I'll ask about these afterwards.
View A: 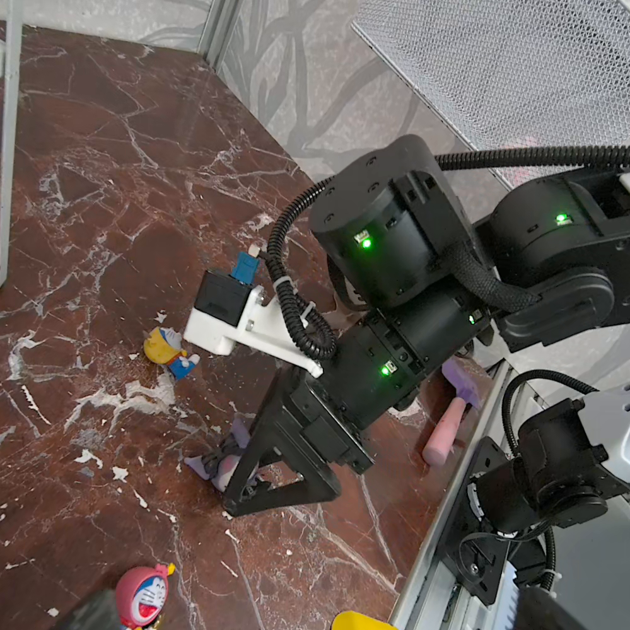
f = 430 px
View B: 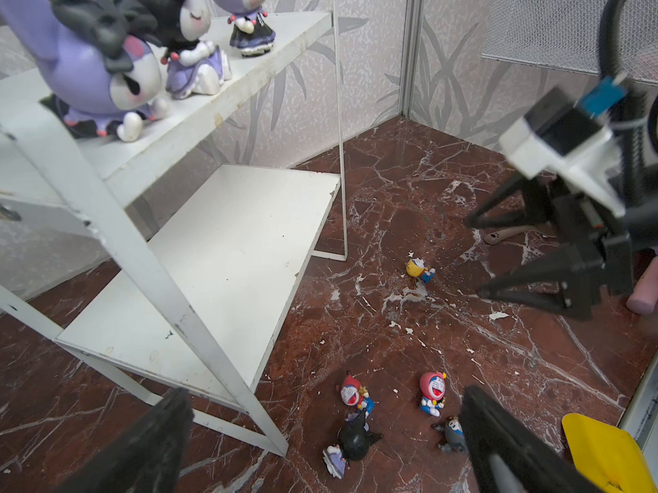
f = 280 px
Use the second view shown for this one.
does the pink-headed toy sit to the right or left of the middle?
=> right
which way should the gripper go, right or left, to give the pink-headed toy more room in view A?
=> right
